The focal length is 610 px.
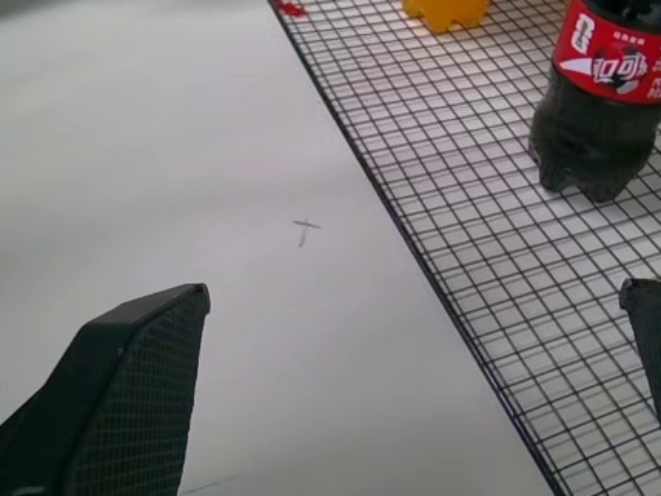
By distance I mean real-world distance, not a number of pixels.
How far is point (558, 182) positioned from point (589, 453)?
140 mm

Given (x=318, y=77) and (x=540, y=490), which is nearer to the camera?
(x=540, y=490)

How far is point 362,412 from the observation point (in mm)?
230

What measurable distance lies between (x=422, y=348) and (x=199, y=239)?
11.4 cm

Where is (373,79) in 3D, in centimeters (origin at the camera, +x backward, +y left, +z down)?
(-37.2, -2.7, -10.3)

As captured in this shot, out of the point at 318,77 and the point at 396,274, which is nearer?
the point at 396,274

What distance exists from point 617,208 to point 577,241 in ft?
0.117

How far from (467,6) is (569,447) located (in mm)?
285

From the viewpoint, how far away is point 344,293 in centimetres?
26.7

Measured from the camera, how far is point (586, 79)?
0.859 feet

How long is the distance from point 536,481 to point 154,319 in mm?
181

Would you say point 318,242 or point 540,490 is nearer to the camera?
point 540,490

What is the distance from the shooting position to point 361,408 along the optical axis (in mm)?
231

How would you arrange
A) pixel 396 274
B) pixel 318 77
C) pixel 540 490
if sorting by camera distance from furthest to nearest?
pixel 318 77, pixel 396 274, pixel 540 490

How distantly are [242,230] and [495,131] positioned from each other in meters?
0.158

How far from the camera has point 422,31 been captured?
40.9cm

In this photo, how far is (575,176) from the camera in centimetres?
29.9

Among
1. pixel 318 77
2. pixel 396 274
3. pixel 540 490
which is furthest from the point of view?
pixel 318 77

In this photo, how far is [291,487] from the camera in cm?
20.9

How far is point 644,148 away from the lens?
0.284 metres

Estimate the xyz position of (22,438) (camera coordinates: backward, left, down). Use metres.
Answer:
(-0.062, 0.031, 0.019)

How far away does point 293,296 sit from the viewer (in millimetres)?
265

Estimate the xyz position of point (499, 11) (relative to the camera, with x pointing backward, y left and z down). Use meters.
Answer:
(-0.425, -0.119, -0.166)
